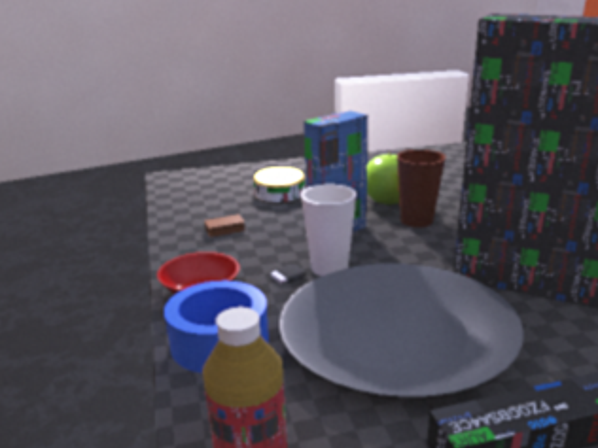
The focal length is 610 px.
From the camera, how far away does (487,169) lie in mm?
689

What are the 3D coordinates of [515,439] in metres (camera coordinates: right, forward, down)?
(0.170, 0.458, 0.169)

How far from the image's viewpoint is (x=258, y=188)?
3.326 ft

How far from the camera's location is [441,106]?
78.27 inches

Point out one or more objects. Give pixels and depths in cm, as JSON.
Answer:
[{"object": "bottle", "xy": [246, 403], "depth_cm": 43.1}, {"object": "box", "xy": [570, 152], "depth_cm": 64.0}, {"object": "plate", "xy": [402, 329], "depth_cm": 65.4}]

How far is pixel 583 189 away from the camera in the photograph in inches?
25.47

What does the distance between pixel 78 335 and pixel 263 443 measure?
1.656m

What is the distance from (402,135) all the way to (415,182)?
115.7 cm

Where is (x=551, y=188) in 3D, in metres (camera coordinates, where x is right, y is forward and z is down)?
(0.276, 0.662, -0.038)

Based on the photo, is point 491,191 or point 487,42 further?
point 491,191

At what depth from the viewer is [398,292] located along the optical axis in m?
0.725

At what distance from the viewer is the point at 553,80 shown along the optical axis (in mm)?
625

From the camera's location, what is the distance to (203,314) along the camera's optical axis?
2.211 ft

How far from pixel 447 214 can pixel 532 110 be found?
322mm

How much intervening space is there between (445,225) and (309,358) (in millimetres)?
402

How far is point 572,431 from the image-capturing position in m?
0.473
